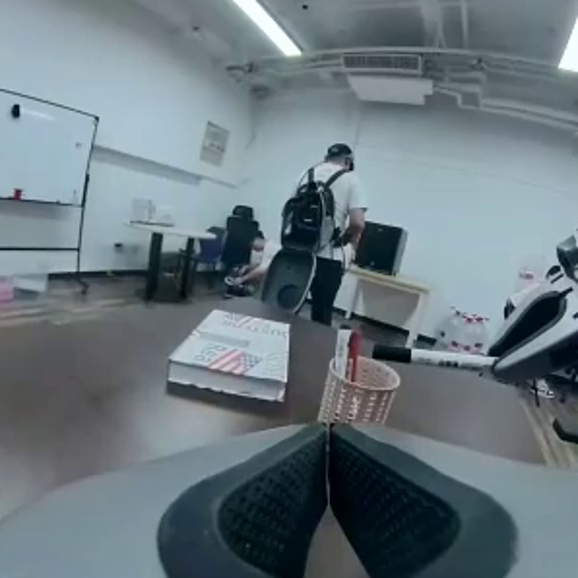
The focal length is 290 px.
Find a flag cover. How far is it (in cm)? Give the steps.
Pixel: (231, 353)
Edges: (177, 346), (287, 362)
Apparent span = √((287 − 177)² + (362 − 346)²) = 111 px
Actual span ≈ 17.2 cm
Depth = focal length × actual span ÷ apparent span = 290 × 17.2 ÷ 111 = 44.9 cm
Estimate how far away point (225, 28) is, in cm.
284.5
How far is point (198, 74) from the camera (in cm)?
319.2
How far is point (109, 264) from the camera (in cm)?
299.5
